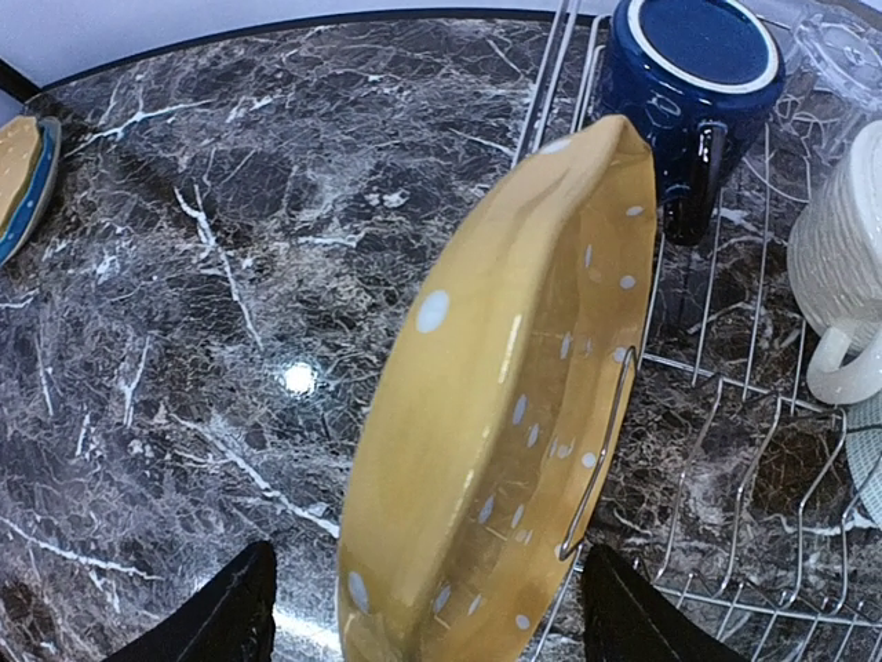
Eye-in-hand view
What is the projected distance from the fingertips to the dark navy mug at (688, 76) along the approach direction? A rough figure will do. I'd say 5 inches.
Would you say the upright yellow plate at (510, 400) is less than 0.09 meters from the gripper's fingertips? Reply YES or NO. YES
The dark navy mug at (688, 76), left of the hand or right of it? Looks like right.
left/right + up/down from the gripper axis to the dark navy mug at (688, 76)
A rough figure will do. Move the gripper 4 inches to the right and 4 inches up.
